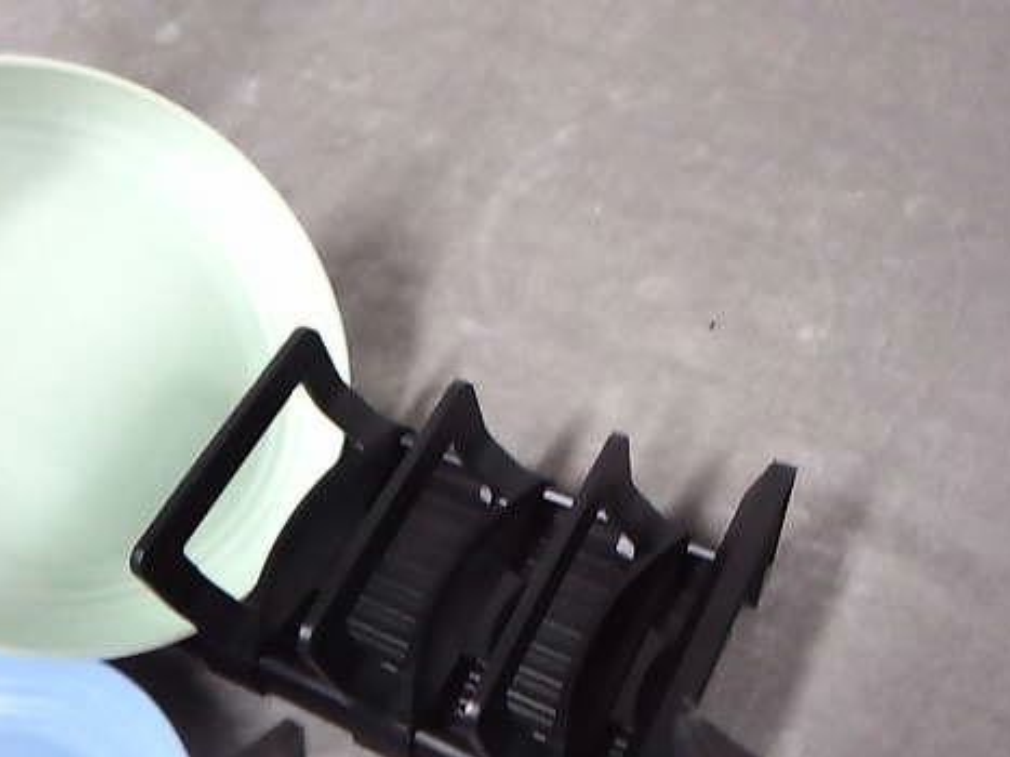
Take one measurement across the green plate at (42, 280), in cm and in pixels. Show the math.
True size ≈ 19.0 cm
Edge pixels: (61, 65), (61, 654)
Size in the image = 654 − 65 = 589 px
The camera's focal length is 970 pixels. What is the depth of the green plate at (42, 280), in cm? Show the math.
Depth = focal length × true size / size in the image = 970 × 19.0 / 589 = 31.3 cm
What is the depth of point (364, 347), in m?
0.433
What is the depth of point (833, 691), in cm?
33.2
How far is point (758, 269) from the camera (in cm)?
42.6
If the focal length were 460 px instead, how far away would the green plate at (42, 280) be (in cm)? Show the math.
Depth = focal length × true size / size in the image = 460 × 19.0 / 589 = 14.8 cm
